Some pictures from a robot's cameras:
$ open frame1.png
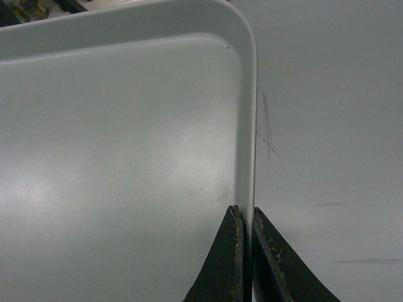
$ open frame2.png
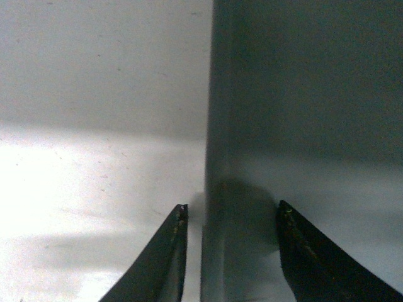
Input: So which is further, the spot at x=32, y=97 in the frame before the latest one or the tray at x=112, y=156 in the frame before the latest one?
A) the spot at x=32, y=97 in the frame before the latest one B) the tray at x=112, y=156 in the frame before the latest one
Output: A
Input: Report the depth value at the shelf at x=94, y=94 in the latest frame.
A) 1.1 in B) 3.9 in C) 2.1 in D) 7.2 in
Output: B
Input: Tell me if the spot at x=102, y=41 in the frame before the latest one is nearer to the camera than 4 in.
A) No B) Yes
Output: A
